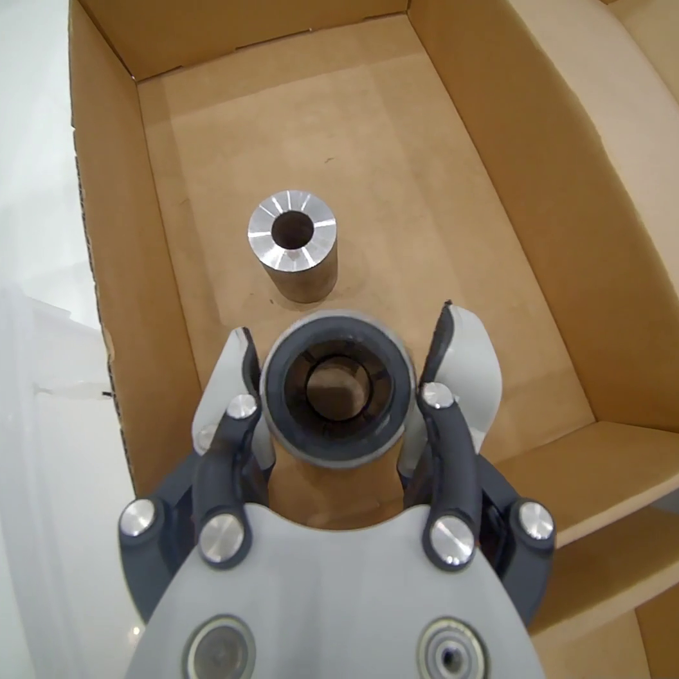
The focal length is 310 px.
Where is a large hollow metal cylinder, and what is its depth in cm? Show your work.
Position in the image: (291, 229)
Opposite edges: (265, 268), (335, 221)
Size in pixels = √((335 − 265)² + (268 − 221)²) = 84 px
Real size ≈ 3.5 cm
Distance from the camera = focal length × real size / size in pixels = 310 × 3.5 / 84 = 12.9 cm
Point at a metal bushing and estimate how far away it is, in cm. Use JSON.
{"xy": [337, 389], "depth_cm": 16.2}
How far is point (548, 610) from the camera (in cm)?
9.4
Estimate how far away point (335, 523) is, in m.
0.151
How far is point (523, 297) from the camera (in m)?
0.172
